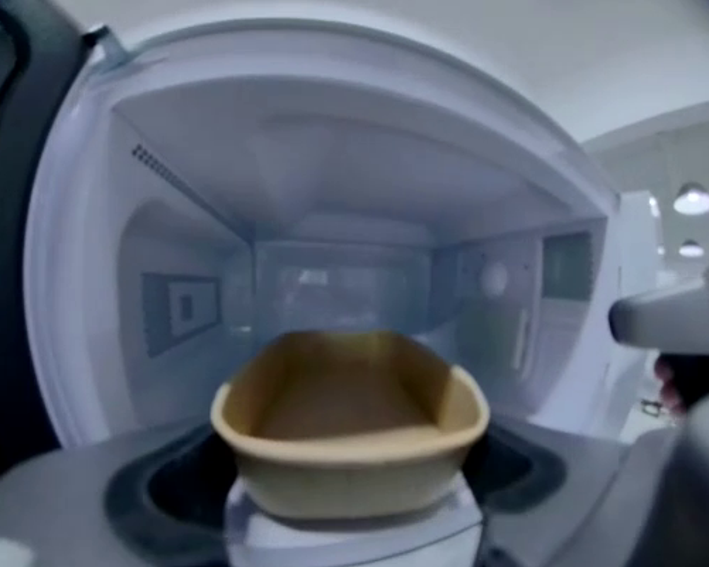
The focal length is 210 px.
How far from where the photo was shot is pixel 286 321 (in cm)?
32.0

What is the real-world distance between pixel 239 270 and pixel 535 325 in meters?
0.347

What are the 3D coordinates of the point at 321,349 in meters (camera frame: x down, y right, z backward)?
(0.065, -0.032, -0.199)

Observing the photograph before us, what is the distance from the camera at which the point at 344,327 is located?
0.341 metres

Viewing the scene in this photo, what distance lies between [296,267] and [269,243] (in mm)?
54

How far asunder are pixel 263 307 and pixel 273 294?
25 mm

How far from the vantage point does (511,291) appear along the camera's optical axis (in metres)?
0.197

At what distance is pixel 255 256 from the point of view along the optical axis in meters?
0.299

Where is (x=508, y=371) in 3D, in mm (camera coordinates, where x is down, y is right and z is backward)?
(87, 162, -183)

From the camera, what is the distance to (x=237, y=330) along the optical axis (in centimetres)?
25.8

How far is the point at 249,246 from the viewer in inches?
11.37

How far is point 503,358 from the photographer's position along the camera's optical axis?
194mm

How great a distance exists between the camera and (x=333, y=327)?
33.7 centimetres

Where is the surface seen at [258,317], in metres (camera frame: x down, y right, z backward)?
(0.049, -0.146, -0.302)

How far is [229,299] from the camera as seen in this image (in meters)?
0.249
